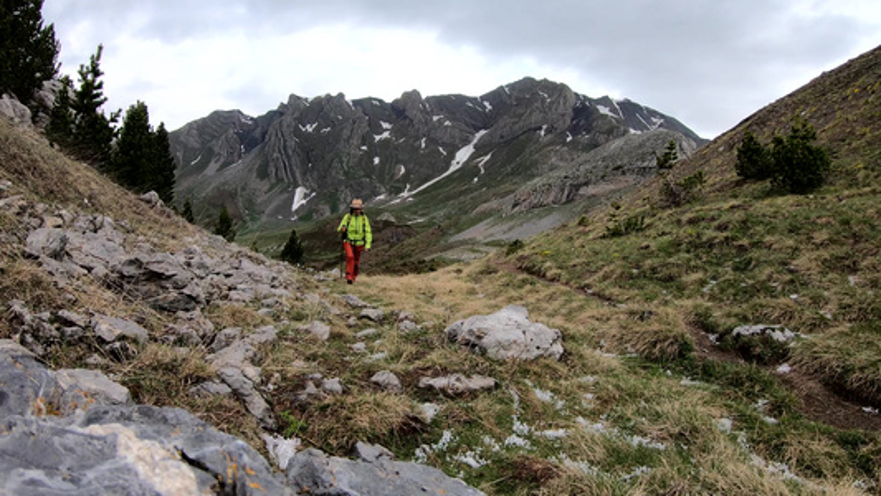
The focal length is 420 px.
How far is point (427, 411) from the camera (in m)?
5.10
